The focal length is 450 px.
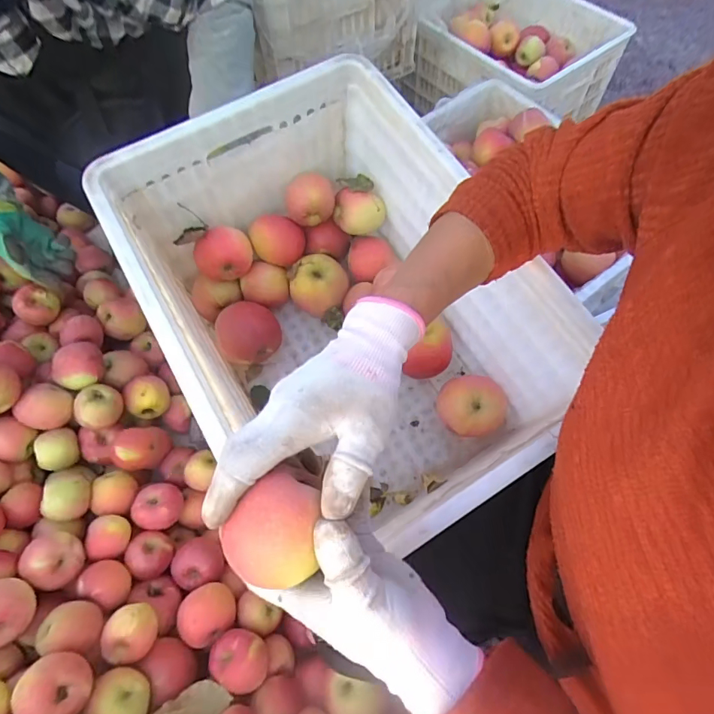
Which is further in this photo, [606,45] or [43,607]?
[606,45]

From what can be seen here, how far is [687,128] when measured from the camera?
226 mm

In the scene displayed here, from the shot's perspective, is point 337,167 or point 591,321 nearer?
point 591,321

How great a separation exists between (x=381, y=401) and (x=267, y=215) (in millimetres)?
449

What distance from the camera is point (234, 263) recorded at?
60.7cm

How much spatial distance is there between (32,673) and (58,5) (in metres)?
0.857

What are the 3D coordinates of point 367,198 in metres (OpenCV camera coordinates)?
(0.015, -0.223, 0.629)

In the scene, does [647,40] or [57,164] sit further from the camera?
[647,40]

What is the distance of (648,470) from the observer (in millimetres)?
210

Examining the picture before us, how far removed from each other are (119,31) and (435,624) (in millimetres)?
900

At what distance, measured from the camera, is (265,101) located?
0.511m

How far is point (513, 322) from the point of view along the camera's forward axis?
1.653 feet

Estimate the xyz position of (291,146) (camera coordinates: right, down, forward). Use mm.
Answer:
(-85, -272, 576)

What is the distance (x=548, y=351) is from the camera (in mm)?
476

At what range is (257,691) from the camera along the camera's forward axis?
66.8cm

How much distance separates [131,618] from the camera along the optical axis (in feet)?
2.123

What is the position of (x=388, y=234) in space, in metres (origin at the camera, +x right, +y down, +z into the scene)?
(0.049, -0.187, 0.686)

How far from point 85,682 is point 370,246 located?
27.27 inches

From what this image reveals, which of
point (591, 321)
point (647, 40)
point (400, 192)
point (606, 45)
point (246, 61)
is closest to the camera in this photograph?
point (591, 321)

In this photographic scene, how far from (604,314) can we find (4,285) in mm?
1176

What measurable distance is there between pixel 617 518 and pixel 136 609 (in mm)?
695

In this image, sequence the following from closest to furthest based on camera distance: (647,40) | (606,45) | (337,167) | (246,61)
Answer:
(337,167) < (246,61) < (606,45) < (647,40)

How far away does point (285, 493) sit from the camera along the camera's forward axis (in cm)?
25.5
